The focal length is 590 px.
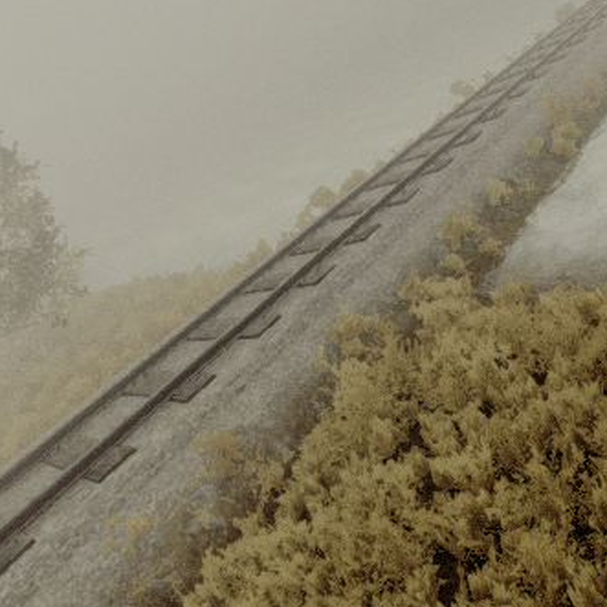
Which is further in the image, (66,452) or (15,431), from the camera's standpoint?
(15,431)

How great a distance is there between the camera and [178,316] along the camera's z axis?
41.1ft

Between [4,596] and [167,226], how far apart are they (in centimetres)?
2783

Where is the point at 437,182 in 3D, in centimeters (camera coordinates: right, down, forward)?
(260, -232, 1112)

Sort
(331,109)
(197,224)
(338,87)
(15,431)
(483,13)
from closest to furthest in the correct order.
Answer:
(15,431)
(197,224)
(331,109)
(483,13)
(338,87)

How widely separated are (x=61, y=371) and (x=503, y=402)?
10691 mm

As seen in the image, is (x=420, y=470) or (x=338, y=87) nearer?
(x=420, y=470)

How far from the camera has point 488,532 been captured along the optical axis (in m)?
4.46

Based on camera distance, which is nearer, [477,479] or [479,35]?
[477,479]

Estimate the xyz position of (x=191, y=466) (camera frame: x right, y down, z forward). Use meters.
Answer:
(-1.22, 1.82, 6.62)

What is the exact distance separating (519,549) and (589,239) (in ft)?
18.1

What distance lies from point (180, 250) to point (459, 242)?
55.2 ft

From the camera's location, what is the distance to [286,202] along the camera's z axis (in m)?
22.3

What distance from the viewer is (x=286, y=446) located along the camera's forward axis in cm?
648

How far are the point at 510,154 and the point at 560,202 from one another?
1972mm

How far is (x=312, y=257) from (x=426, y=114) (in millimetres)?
19024

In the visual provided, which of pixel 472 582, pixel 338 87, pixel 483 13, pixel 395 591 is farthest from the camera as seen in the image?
pixel 338 87

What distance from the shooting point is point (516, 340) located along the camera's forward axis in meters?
6.09

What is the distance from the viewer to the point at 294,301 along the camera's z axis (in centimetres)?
919

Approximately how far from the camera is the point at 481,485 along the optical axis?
458cm
